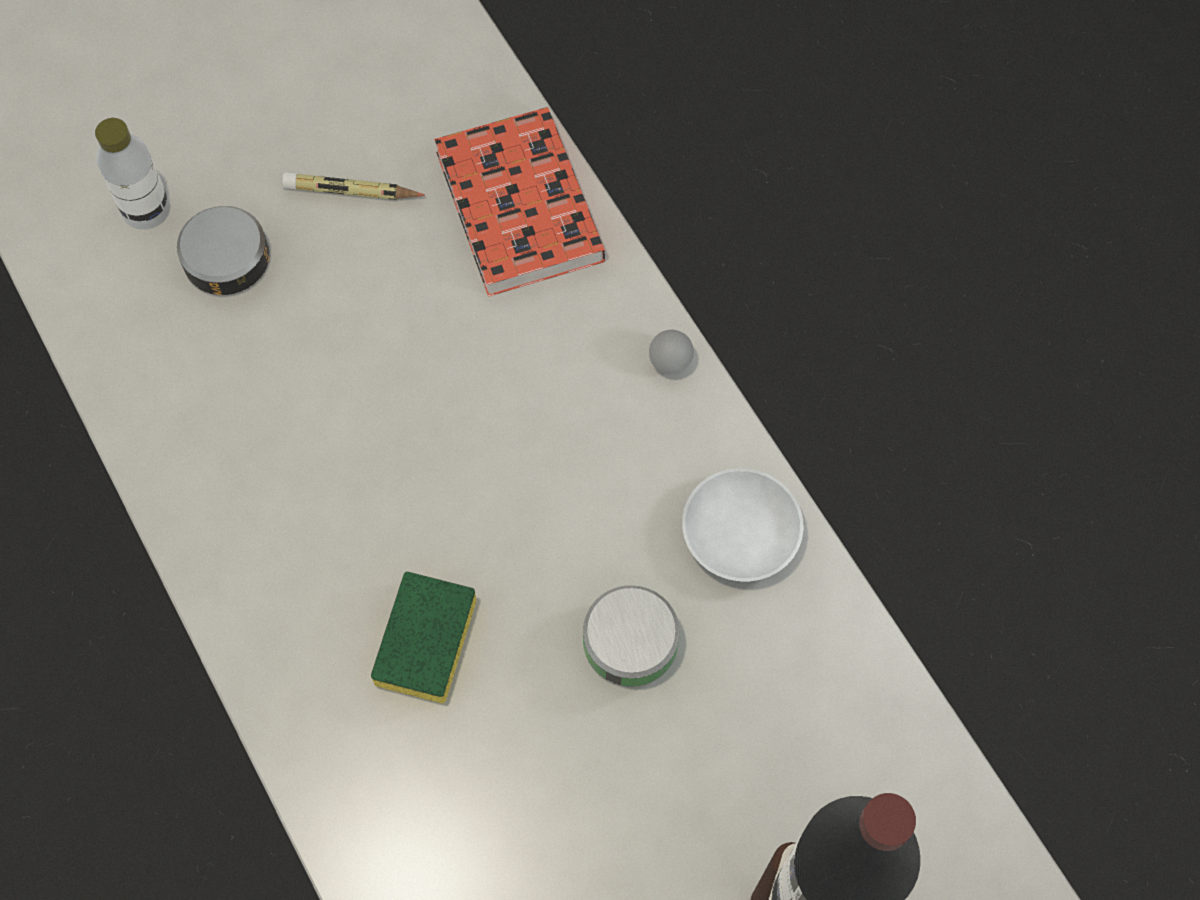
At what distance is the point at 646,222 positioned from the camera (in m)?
2.467

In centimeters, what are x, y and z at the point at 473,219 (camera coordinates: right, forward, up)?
(-12.4, 167.7, 22.6)

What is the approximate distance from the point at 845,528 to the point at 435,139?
857mm

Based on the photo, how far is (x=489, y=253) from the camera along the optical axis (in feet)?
5.452

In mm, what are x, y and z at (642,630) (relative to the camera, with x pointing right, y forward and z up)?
(37, 1499, -158)

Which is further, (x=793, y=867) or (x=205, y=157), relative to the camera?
(x=205, y=157)

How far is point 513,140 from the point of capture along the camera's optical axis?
67.47 inches

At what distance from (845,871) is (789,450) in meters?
1.312

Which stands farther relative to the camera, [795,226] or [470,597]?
[795,226]

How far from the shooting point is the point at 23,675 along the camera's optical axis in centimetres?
219.2

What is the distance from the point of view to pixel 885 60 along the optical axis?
258.2cm

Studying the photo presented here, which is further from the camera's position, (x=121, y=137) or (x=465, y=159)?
(x=465, y=159)

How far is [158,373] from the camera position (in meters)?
1.635

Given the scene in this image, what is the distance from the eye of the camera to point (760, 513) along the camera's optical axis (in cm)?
157.7

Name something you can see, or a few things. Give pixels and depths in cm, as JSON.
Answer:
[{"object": "can", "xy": [631, 635], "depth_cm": 149.7}, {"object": "bottle", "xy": [854, 852], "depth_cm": 102.5}]

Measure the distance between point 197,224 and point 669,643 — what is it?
0.617m

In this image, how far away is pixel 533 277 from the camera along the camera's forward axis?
167.0 cm

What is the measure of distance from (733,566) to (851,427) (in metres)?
0.827
